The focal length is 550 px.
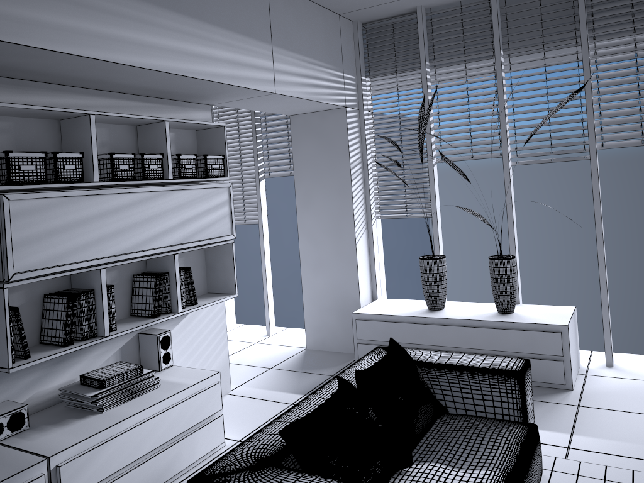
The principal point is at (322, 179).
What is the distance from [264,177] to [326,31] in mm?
1824

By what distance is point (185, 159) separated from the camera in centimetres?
362

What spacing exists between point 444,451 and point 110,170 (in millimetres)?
2245

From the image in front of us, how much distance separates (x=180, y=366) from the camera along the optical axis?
384cm

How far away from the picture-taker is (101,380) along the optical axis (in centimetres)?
288

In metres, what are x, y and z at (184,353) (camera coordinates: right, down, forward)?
(-0.96, 1.21, 3.88)

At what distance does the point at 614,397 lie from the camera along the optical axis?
12.0 feet

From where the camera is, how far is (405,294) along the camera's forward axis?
1624cm

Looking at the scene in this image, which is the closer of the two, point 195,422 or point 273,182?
point 195,422

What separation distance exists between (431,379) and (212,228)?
173 centimetres

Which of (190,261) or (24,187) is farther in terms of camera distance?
(190,261)

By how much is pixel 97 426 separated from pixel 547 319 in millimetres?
3025

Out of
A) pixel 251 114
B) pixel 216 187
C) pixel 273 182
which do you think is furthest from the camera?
pixel 273 182

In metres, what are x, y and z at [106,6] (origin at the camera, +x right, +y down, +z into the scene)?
(-1.07, -0.86, 2.75)

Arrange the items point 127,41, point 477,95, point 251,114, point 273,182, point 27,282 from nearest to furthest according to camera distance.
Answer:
point 27,282, point 127,41, point 477,95, point 251,114, point 273,182

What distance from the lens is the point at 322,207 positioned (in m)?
5.13

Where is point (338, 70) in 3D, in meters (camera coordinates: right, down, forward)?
(0.15, -0.97, 4.90)

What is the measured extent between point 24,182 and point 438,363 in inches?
89.7

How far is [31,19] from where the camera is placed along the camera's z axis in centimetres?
240

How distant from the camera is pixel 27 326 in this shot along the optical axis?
291 cm

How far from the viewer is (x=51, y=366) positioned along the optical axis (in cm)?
302

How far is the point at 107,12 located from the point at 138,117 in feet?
2.35

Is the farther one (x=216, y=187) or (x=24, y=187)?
(x=216, y=187)
